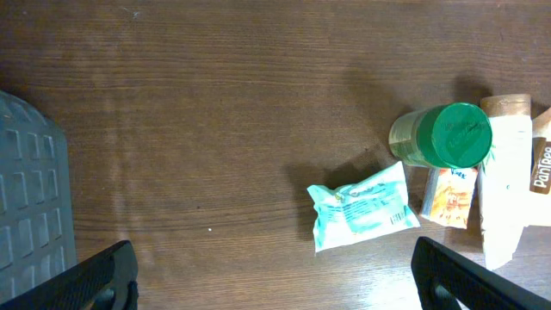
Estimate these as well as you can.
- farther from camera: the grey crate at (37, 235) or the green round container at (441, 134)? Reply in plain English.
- Depth comparison of the grey crate at (37, 235) and the green round container at (441, 134): the farther is the green round container.
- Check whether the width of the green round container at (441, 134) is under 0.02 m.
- Nope
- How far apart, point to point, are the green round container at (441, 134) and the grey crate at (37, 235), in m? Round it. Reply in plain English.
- A straight line from the green round container at (441, 134) to the grey crate at (37, 235) would be 0.37 m long.
